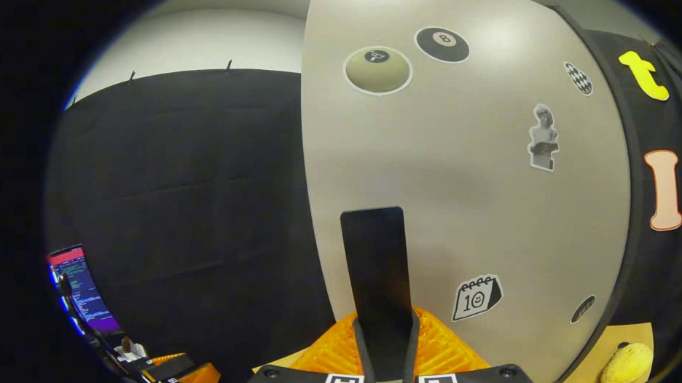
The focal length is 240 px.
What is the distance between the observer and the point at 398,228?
0.332ft

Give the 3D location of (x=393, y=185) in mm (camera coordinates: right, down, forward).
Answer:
(30, -4, 128)

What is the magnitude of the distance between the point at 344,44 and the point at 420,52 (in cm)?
5.3

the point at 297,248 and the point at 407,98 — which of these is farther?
the point at 297,248

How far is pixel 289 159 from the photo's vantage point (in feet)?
3.068

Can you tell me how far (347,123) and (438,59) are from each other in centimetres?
8.7

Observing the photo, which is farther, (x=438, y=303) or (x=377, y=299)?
(x=438, y=303)

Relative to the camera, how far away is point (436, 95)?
0.129m

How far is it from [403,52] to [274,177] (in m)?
0.825

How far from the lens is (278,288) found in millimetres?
869

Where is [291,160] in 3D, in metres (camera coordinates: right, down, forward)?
(-0.207, -0.146, 0.942)

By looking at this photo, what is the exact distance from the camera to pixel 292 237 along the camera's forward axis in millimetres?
939

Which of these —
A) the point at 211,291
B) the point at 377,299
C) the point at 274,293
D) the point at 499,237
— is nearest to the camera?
the point at 377,299

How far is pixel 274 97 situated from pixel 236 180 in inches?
15.46

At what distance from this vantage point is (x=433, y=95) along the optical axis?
12.9 cm

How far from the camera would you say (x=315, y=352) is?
0.253ft

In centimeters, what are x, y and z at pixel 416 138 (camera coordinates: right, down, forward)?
(4.3, -3.6, 12.8)

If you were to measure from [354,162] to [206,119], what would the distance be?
0.800 metres

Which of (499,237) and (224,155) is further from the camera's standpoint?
(224,155)

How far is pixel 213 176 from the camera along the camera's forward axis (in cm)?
73.9

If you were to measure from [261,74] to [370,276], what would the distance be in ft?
3.108

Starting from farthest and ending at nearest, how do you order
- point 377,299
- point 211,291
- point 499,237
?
point 211,291, point 499,237, point 377,299

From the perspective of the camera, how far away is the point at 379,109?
0.432ft
